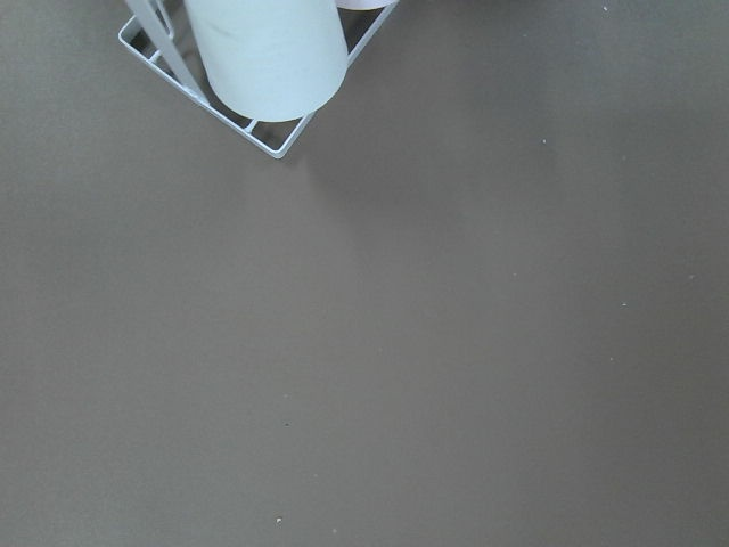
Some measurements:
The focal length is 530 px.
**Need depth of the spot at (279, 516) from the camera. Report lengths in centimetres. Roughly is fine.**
35 cm

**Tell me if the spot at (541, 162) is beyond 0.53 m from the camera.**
no

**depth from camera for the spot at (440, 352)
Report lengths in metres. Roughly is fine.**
0.36 m

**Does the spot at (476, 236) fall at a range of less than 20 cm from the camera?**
no

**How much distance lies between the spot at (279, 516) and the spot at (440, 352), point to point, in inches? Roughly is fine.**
6 in

